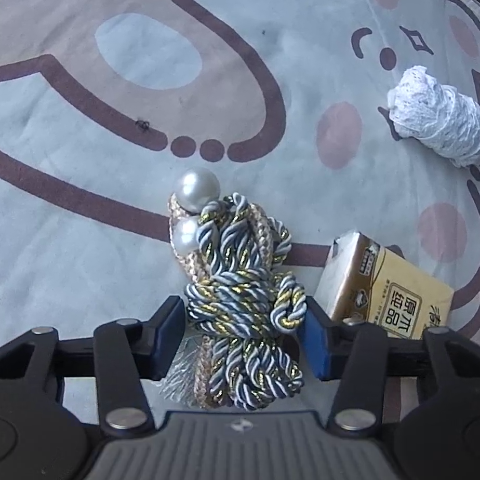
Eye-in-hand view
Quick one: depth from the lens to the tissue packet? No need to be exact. 169 mm
